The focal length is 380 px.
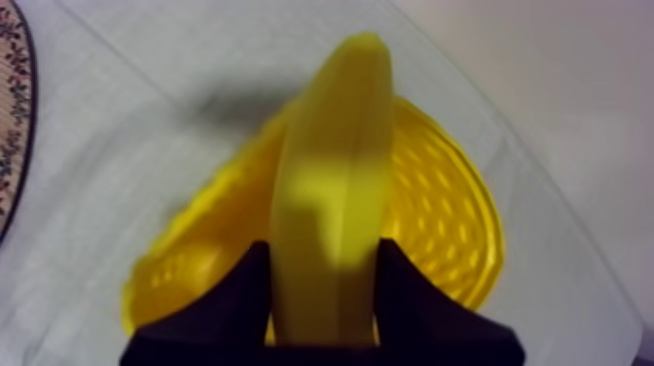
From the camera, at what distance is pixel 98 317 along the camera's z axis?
0.230 metres

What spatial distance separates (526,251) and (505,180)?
0.078 m

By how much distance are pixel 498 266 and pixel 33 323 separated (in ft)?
1.147

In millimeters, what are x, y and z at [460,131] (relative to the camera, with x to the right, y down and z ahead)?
(109, -47, 321)

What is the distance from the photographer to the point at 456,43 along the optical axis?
30.8 cm

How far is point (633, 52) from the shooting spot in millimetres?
216

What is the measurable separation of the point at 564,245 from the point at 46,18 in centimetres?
54.8

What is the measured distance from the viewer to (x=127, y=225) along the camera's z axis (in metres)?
0.240

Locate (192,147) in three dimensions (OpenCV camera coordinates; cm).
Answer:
(-10.4, -2.6, 25.5)

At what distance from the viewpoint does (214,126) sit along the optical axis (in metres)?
0.260

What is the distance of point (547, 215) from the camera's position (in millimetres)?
354

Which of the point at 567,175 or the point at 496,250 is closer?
the point at 496,250

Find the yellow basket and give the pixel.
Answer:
[449,205]

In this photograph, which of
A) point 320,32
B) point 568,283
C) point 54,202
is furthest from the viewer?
point 568,283

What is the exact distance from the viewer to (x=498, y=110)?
1.100 feet

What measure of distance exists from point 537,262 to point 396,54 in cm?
25.2

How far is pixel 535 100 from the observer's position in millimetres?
310

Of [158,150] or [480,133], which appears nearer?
[158,150]

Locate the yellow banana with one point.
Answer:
(331, 186)
